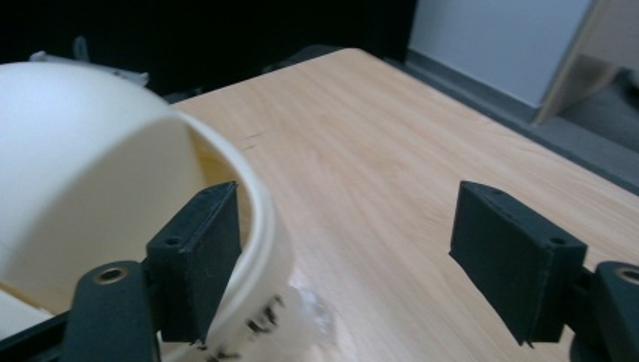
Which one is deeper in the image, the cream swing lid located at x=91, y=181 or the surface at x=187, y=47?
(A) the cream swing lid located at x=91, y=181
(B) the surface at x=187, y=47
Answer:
B
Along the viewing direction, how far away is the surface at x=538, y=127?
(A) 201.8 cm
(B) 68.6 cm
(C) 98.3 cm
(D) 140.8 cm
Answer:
D
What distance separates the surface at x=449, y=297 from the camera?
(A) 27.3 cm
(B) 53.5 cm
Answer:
A
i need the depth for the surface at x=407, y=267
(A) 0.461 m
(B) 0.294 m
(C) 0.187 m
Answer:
B
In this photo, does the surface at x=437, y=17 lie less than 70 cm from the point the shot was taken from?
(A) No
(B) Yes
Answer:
A
